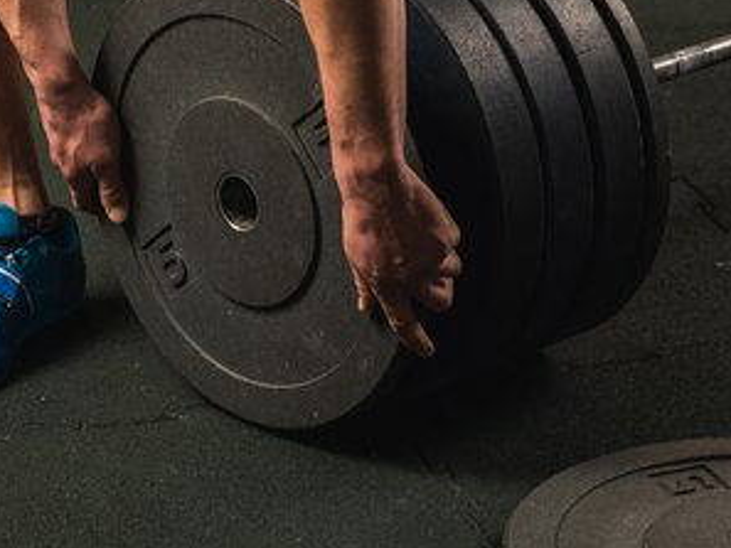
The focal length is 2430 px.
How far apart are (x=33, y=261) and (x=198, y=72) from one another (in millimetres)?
335

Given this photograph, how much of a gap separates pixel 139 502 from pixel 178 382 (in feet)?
0.75

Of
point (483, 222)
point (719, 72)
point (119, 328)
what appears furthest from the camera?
point (719, 72)

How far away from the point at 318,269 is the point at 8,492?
0.34 m

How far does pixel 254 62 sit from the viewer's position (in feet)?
6.95

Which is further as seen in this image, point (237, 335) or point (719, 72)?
point (719, 72)

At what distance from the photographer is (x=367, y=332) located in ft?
6.82

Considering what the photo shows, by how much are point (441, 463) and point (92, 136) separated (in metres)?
0.45

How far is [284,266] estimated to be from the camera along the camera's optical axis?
7.02ft

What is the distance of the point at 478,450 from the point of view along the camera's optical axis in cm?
222

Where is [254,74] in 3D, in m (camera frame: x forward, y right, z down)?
(2.12, -0.10, -0.17)

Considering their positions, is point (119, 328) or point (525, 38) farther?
point (119, 328)

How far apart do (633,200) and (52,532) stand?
0.58 m

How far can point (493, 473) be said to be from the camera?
2.18m

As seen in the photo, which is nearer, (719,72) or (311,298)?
(311,298)

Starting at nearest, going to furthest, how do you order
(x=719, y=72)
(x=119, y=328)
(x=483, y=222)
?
(x=483, y=222) < (x=119, y=328) < (x=719, y=72)

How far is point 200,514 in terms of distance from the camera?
212cm

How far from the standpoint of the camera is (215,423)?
227 centimetres

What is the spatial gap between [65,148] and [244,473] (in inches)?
14.3

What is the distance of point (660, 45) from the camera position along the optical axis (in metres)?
3.14

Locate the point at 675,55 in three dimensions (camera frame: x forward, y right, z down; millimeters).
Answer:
(2398, 307, -217)

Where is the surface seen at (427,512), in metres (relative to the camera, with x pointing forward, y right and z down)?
(2.12, 0.05, 0.21)

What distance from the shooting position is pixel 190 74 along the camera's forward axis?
7.21 ft
